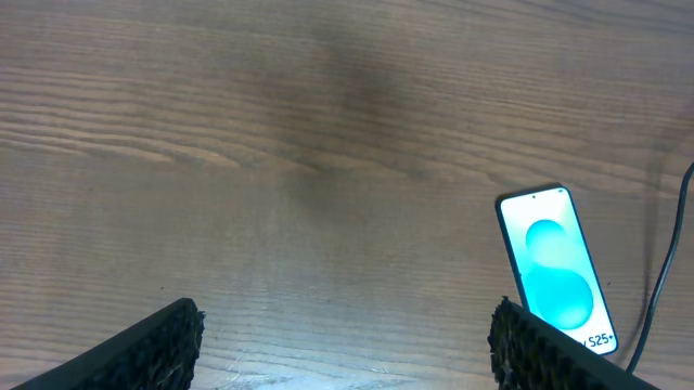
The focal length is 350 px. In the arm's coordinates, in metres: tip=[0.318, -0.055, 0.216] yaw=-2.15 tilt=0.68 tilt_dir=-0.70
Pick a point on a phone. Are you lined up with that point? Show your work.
Phone: pixel (560, 290)
Going straight down, the gripper lands at: (322, 288)
Gap right in the picture ≈ 0.217 m
Gap up in the picture ≈ -0.001 m
Picture right, in the arm's axes = (cos(yaw), sin(yaw)) = (cos(-2.15), sin(-2.15)) = (-0.547, -0.837)
Picture up, in the arm's axes = (-sin(yaw), cos(yaw)) = (0.837, -0.547)
Move = gap right · picture right + gap up · picture up = 0.217 · (-0.547, -0.837) + (-0.001) · (0.837, -0.547) = (-0.120, -0.181) m
Goal = tip + move = (0.318, -0.055) + (-0.120, -0.181) = (0.198, -0.236) m
Length of the move = √((-0.120)² + (-0.181)²) = 0.217 m
Lined up (within 0.02 m)? 0.217 ≥ 0.02, so no
